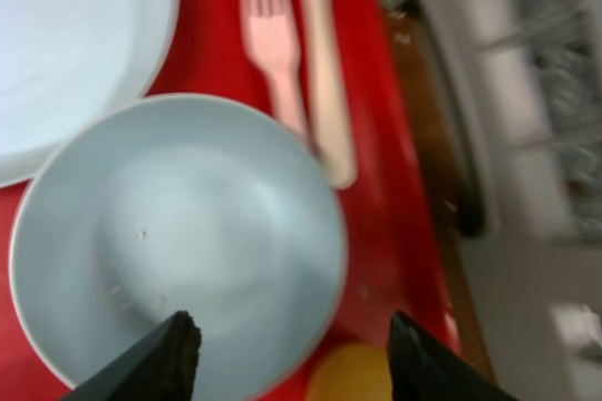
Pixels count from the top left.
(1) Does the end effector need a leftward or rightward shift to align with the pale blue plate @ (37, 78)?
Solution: left
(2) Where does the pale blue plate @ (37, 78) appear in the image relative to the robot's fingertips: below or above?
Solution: above
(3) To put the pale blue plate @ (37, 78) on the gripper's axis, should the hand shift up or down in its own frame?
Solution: up
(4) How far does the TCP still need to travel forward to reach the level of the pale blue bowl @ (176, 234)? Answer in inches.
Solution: approximately 3.1in
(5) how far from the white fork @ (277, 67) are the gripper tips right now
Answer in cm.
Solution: approximately 13.9cm
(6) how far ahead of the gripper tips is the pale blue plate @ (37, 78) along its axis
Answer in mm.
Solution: approximately 92mm
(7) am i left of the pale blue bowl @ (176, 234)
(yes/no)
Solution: no
